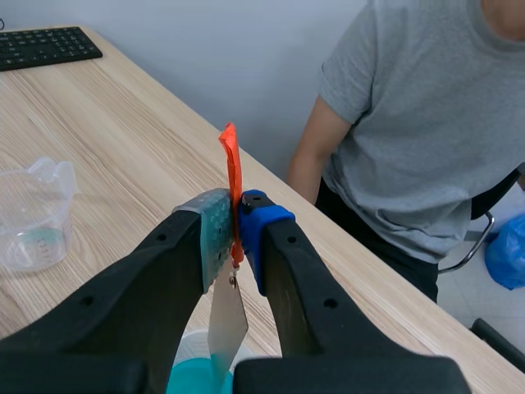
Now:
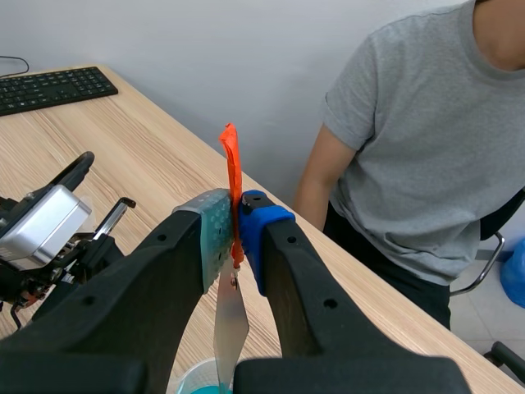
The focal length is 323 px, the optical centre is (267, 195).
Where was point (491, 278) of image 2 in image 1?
[477, 258]
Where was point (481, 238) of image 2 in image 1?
[472, 217]
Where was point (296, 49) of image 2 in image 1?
[292, 16]
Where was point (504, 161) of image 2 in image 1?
[501, 138]
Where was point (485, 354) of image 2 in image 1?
[469, 329]
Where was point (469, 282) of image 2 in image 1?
[456, 261]
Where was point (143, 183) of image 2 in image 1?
[129, 151]
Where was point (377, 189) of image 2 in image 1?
[371, 164]
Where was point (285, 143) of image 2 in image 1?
[278, 116]
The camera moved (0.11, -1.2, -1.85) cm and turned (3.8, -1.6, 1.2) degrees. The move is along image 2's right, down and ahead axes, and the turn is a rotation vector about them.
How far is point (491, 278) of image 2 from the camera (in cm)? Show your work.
Same point in image 1: (477, 258)
Lens distortion: small
With the camera's turn undone = (477, 258) rotated by (-3.8, 1.6, -1.2) degrees = (495, 277)
Disparity in x = 495 - 491 = 4 px, too small to triangulate
Depth: about 157.9 cm
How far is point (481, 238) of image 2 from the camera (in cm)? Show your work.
Same point in image 1: (472, 217)
Lens distortion: small
With the camera's turn undone = (472, 217) rotated by (-3.8, 1.6, -1.2) degrees = (487, 235)
Disparity in x = 487 - 481 = 6 px, too small to triangulate
Depth: about 81.3 cm
